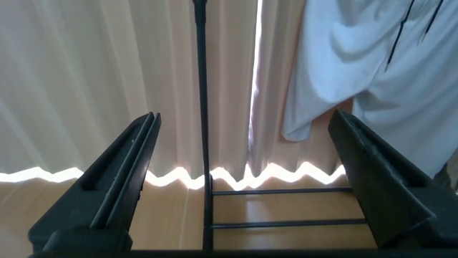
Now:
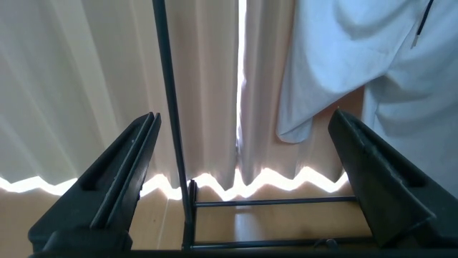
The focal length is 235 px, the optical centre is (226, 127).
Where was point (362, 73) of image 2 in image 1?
[350, 88]
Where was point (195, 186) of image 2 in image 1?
[211, 178]
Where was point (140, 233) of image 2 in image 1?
[166, 216]
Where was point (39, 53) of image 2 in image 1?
[92, 67]
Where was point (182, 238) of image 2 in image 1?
[203, 220]
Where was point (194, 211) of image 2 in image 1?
[211, 198]
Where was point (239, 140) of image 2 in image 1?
[250, 139]
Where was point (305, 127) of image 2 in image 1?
[306, 128]
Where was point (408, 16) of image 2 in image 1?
[382, 48]
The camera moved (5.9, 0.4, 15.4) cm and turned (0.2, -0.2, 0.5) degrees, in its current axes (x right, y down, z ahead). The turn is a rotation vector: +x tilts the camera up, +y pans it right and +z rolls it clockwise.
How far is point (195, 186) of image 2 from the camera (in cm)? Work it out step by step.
Same point in image 1: (211, 178)
Lens distortion: small
Without the rotation = (211, 178) rotated by (-0.2, 0.2, -0.5) degrees = (212, 179)
Parallax in x = 212 - 195 = 17 px
Pixels from centre = 212 - 226 = -14 px
Depth = (focal length * move right - pixels from centre * move ahead) / parallax = (235 * 5.9 - (-14) * 15.4) / 17 = (1386.5 - (-215.6)) / 17 = 1602.1 / 17 = 94.2 cm
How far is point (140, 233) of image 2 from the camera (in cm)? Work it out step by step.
Same point in image 1: (166, 216)
Lens distortion: small
Without the rotation = (166, 216) rotated by (-0.2, 0.2, -0.5) degrees = (168, 217)
Parallax in x = 168 - 140 = 28 px
Pixels from centre = 168 - 226 = -58 px
Depth = (focal length * move right - pixels from centre * move ahead) / parallax = (235 * 5.9 - (-58) * 15.4) / 28 = (1386.5 - (-893.2)) / 28 = 2279.7 / 28 = 81.4 cm
